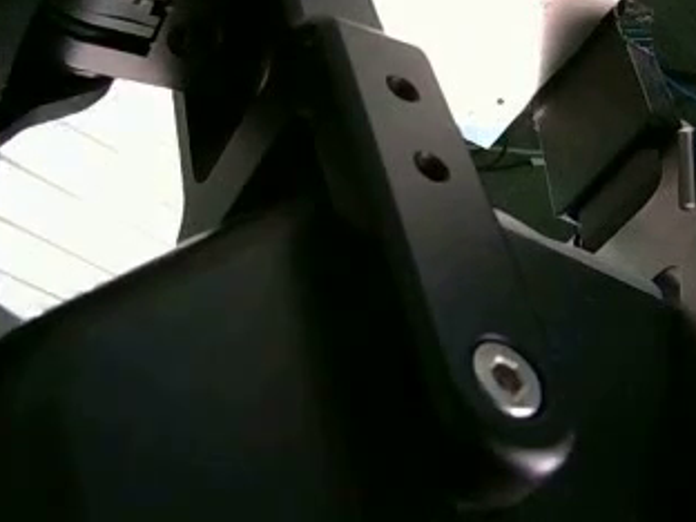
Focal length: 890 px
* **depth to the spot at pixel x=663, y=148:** 0.130m
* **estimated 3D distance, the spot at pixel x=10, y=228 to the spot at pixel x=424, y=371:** 0.431m
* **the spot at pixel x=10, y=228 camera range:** 0.461m
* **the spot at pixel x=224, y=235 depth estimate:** 0.080m
